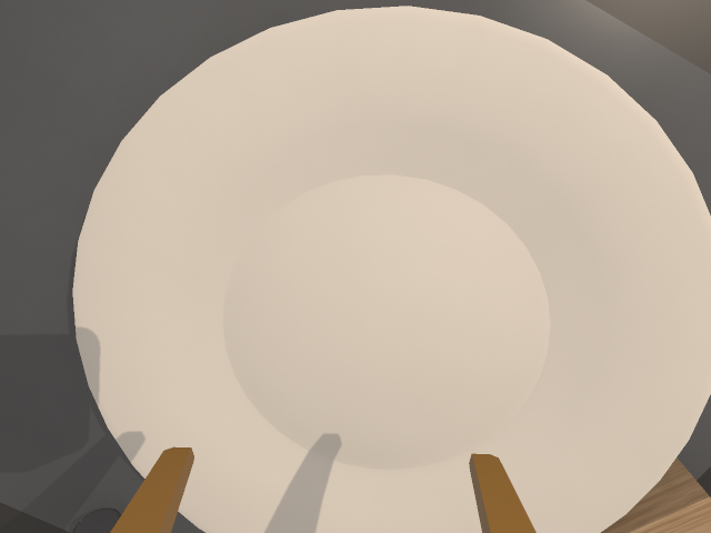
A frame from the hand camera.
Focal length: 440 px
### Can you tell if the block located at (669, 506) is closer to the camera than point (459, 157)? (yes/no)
No

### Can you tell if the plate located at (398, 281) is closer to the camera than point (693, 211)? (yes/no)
No

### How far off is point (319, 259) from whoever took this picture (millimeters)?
The estimated depth of point (319, 259) from the camera is 170 mm.

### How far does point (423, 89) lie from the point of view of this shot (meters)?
The camera sees point (423, 89) at a depth of 0.137 m.

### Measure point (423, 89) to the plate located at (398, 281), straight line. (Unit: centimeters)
Point (423, 89) and the plate located at (398, 281) sit about 6.9 cm from each other.

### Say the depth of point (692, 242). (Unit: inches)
The range from the camera to point (692, 242) is 5.5 in.

